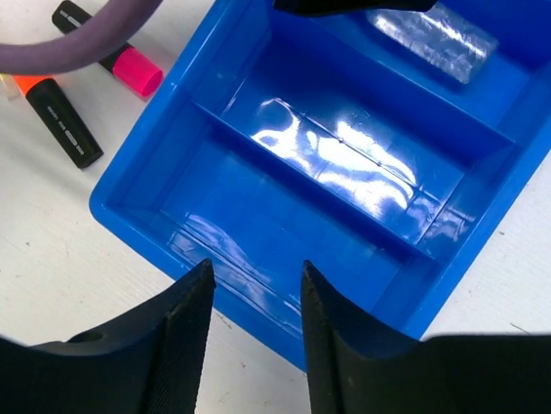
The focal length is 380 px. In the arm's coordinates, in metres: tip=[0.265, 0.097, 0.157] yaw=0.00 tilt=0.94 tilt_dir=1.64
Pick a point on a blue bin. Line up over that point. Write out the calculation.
Blue bin: pixel (296, 140)
Going straight down, the gripper lands at: (283, 258)
Offset right in the image ~ 0.011 m
Offset up in the image ~ 0.090 m
Image right, in the arm's axes = (cos(yaw), sin(yaw)) = (cos(0.00), sin(0.00)) = (1.000, 0.000)
Image up, in the arm's axes = (-sin(yaw), cos(yaw)) = (0.000, 1.000)
Move = offset right * image right + offset up * image up = 0.011 * (1.000, 0.000) + 0.090 * (0.000, 1.000) = (0.011, 0.090) m
Goal = tip + move = (0.265, 0.097) + (0.011, 0.090) = (0.276, 0.187) m
Length of the move = sqrt(0.011**2 + 0.090**2) = 0.091 m
Lined up before the move (within 0.02 m)? 0.091 >= 0.02, so no
